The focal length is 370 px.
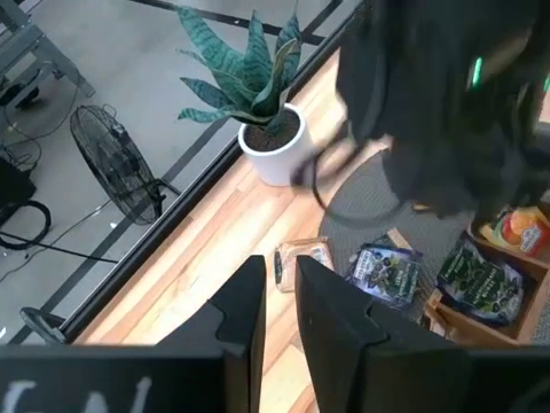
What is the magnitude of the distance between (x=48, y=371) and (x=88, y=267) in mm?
1906

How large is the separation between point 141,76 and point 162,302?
2315 mm

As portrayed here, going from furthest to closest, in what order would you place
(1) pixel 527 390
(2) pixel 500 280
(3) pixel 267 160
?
1. (3) pixel 267 160
2. (2) pixel 500 280
3. (1) pixel 527 390

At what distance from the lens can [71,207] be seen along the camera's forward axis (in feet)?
6.452

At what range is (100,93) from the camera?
249.0cm

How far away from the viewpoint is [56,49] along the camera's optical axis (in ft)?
7.803

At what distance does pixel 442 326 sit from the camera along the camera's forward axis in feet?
1.156

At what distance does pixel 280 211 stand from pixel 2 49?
2.440 m

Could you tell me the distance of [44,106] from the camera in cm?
264.0

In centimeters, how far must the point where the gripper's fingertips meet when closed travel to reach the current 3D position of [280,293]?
35.7

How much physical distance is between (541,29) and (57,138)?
8.871ft

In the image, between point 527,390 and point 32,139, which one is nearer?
point 527,390

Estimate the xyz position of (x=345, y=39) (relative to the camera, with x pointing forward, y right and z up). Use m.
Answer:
(0.179, 0.033, 0.079)

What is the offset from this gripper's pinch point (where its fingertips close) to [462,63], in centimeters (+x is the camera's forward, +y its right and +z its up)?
(5.0, 7.6, 7.9)

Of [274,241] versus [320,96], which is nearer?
[274,241]

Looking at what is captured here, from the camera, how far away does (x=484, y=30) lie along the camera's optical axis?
0.158m

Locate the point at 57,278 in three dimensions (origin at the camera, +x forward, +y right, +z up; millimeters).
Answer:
(1730, -1064, -351)

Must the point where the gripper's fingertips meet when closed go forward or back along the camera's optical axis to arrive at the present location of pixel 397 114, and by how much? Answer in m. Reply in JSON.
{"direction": "forward", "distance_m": 0.069}

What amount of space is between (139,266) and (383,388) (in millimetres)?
537

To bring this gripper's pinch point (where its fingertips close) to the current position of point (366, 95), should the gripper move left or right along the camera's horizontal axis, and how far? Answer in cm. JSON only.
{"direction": "right", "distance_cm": 4.2}

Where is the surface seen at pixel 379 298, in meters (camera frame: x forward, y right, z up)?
(0.407, 0.112, -0.099)

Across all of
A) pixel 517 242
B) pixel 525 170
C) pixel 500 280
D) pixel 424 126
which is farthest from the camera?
pixel 517 242

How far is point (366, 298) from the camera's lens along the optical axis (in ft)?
0.255

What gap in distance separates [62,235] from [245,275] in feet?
6.902

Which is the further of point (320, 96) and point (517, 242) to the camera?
point (320, 96)

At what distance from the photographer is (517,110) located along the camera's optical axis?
216 millimetres

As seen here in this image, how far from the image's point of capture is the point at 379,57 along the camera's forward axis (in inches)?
6.51
